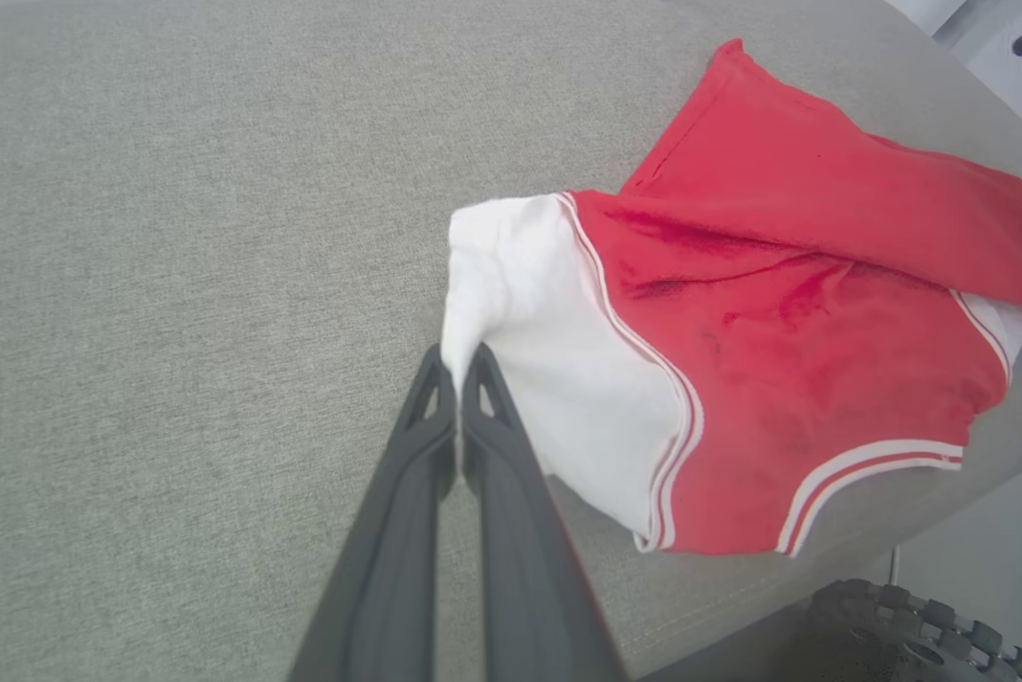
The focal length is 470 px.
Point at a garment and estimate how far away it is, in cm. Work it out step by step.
Position in the image: (752, 319)
Endpoints: (658, 144), (865, 476)
Apparent span = sqrt((865 - 658)**2 + (476 - 144)**2) = 391 px
Physical span ~ 21.8 cm
Distance from the camera = focal length * physical span / apparent span = 470 * 21.8 / 391 = 26.2 cm
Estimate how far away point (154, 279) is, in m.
0.219
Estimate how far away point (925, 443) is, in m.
0.245
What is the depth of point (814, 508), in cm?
22.3
